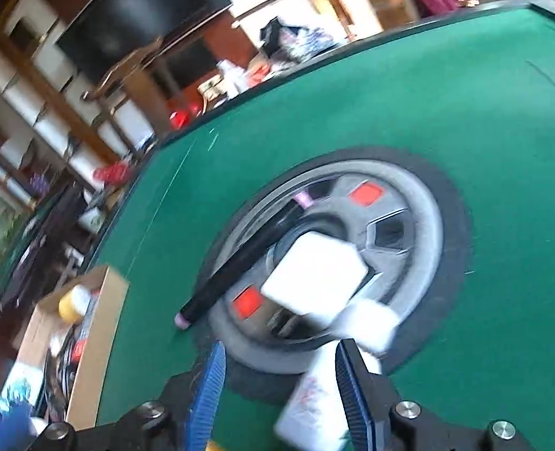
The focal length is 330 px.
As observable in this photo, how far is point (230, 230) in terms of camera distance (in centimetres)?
32.4

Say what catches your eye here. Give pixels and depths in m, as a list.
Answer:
- green felt table (525,153): 0.194 m
- round grey hub (412,202): 0.225 m
- black tube (244,262): 0.266 m
- white bottle (314,406): 0.131 m
- white square box (314,277): 0.194 m

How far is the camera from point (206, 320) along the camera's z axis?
0.256m

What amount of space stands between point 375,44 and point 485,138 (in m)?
0.334

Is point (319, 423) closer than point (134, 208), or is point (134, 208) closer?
point (319, 423)

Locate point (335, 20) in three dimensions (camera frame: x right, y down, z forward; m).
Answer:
(0.335, -1.214, 1.664)

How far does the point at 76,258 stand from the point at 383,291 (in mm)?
2089

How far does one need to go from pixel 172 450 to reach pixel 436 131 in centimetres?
29.2

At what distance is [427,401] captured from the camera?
135mm

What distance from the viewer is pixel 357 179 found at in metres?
0.273

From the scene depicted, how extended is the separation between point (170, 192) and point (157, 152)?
0.255 metres

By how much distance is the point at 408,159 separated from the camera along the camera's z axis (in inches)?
10.07

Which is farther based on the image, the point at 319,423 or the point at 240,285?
the point at 240,285

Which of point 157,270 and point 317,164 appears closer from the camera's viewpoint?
point 317,164

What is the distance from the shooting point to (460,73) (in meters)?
0.303

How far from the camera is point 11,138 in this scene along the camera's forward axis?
2.567 m

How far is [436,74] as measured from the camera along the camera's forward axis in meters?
0.325

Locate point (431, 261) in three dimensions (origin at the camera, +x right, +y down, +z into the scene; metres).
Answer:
(0.094, 0.020, 0.187)
